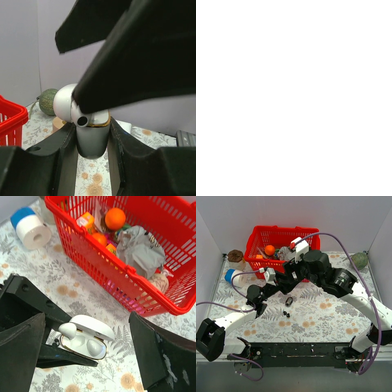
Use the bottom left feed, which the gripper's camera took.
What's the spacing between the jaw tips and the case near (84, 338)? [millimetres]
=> The case near (84, 338) is 39mm away.
